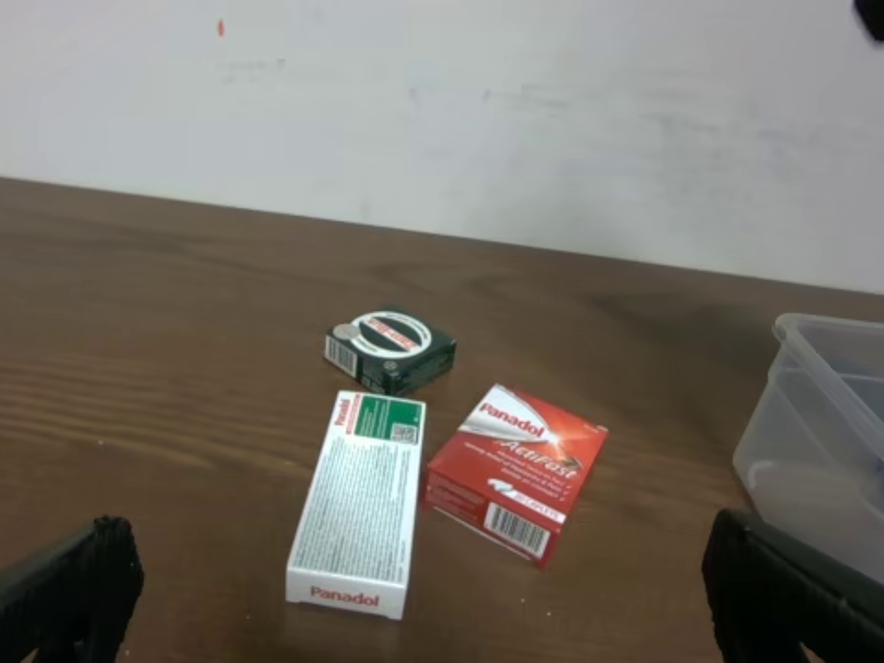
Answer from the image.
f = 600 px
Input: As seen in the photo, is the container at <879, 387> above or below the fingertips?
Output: above
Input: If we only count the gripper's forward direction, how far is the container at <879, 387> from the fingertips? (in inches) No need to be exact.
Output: roughly 9 in
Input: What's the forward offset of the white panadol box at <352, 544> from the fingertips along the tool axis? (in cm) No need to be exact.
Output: roughly 12 cm
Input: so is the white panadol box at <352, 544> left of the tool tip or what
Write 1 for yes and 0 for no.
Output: 1
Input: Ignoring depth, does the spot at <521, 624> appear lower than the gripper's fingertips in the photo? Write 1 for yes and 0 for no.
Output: 1
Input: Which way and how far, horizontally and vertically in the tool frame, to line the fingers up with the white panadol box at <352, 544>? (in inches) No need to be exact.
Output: left: 1 in and down: 5 in
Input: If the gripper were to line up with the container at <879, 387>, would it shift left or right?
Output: right
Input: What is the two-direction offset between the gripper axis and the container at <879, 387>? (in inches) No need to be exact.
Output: right: 11 in and down: 4 in
